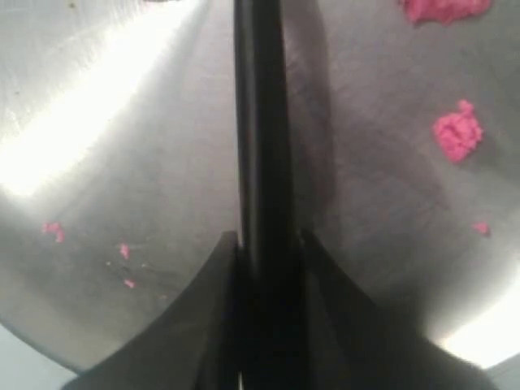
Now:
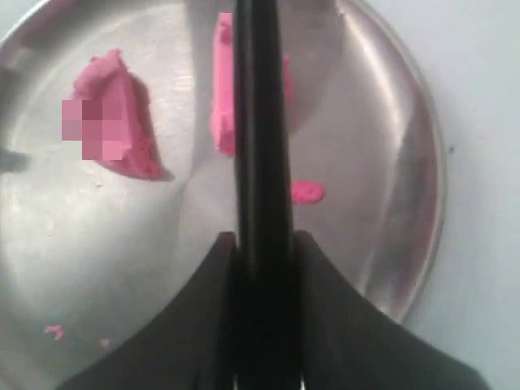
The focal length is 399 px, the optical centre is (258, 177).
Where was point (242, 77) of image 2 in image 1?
moved
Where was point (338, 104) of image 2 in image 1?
out of view
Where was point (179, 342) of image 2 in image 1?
on the gripper
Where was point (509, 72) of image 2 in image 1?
out of view
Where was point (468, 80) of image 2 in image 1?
out of view
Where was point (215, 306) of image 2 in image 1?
on the gripper
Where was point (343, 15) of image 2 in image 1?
out of view
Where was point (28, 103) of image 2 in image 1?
out of view
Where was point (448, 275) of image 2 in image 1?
out of view
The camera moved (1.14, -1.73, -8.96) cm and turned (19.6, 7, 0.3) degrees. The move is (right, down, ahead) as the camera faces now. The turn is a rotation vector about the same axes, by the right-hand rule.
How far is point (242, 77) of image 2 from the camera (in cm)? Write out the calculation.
Match in image 1: it moved, so can't triangulate
Depth: about 11.3 cm
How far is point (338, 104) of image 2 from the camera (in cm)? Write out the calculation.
Match in image 1: out of view, so can't triangulate
Depth: about 21.7 cm
